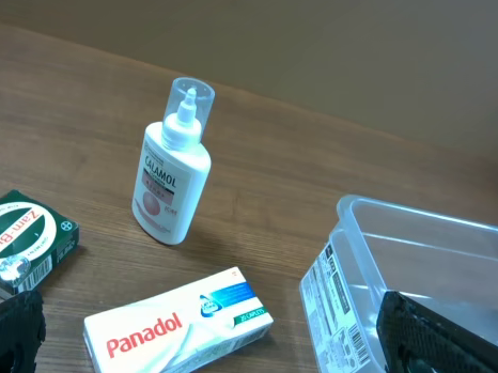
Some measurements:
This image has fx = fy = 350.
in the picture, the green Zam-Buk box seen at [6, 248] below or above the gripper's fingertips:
Above.
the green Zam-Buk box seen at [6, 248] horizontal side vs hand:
Left.
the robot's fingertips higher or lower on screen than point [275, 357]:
Higher.
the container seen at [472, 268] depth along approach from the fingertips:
6 inches.
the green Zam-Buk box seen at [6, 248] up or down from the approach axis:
Down.
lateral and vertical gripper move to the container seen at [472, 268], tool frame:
Right 9 inches and down 5 inches.
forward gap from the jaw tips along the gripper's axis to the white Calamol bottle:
6 inches.
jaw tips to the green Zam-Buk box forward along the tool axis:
5 inches.
